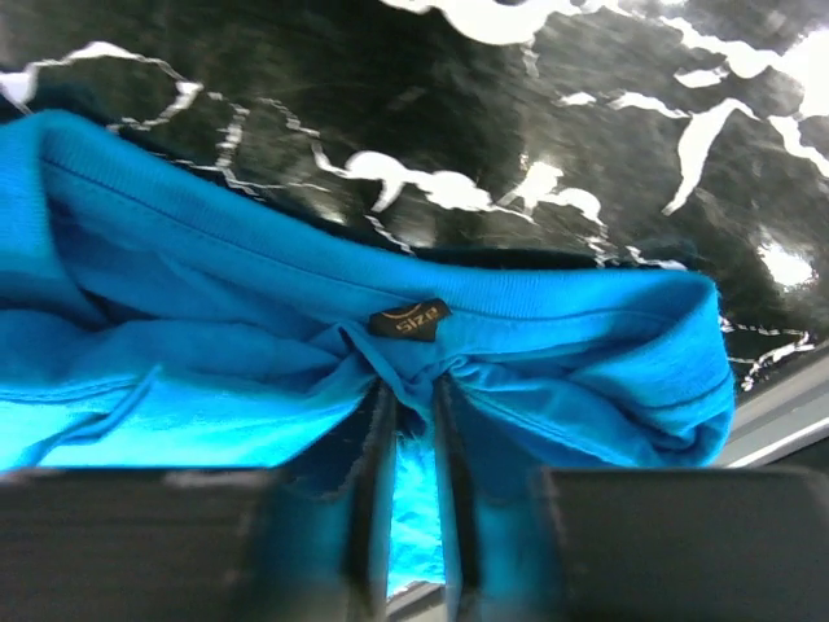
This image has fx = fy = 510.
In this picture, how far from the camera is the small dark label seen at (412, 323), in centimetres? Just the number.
11.8
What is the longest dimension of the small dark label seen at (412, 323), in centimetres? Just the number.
1.7
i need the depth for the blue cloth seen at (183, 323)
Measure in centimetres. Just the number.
11.5
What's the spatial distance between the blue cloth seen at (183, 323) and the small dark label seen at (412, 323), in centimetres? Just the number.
5.2
